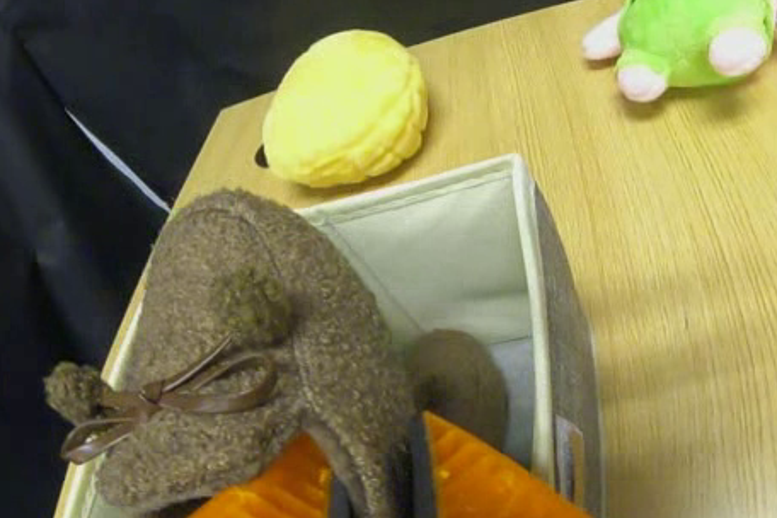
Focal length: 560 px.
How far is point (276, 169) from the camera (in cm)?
50.4
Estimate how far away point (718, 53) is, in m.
0.317
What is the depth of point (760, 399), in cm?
23.7
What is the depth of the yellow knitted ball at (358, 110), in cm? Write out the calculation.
True span ≈ 14.5 cm
Edges: (268, 110), (430, 110)
Span in pixels = 430 - 268 = 162 px
Distance = focal length × true span / span in pixels = 560 × 14.5 / 162 = 50.1 cm
